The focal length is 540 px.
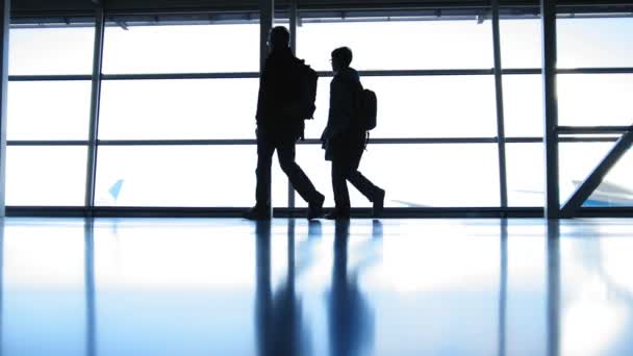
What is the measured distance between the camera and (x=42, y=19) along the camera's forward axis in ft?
25.3

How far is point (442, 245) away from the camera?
1.83 m

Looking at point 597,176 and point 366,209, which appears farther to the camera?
point 366,209

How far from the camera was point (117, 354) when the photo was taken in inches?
16.6

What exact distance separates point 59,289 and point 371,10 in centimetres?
707

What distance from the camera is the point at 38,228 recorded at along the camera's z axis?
3.00 m

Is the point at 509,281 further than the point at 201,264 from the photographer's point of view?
No

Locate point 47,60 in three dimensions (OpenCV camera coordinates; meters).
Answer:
(-3.71, -1.61, 7.41)

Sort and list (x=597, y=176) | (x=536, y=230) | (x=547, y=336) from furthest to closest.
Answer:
(x=597, y=176), (x=536, y=230), (x=547, y=336)

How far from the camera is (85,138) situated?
23.4 feet

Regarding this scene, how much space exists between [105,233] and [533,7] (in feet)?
22.6

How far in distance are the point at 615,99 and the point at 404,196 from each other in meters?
2.69

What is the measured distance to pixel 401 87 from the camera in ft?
22.4

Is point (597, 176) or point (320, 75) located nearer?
point (597, 176)

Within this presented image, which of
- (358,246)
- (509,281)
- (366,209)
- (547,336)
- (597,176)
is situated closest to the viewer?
(547,336)

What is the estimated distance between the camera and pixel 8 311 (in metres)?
0.62

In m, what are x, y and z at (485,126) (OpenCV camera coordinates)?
(2.13, -0.65, 6.76)

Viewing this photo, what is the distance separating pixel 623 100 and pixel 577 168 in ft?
3.80

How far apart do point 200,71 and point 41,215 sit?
2667mm

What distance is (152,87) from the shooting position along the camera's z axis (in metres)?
7.02

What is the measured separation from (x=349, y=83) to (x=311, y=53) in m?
3.30

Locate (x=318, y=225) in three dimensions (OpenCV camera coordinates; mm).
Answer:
(10, 296, 3359)

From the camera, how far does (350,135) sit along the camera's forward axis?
4.06m
